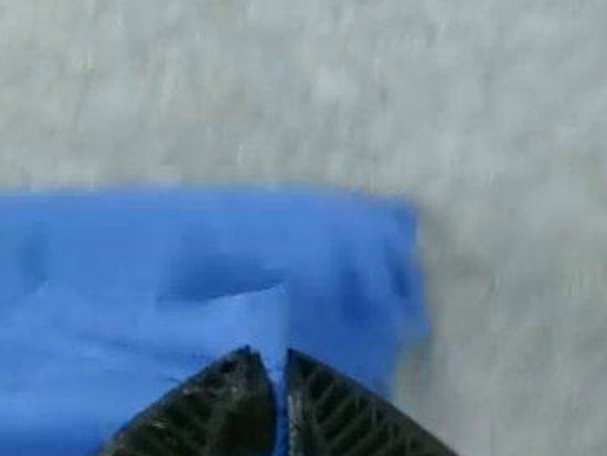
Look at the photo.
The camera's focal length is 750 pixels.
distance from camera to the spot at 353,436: 4in.
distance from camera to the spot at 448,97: 11in.
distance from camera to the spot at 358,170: 11in.
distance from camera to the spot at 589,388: 11in.
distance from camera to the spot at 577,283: 11in.
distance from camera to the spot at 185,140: 11in.
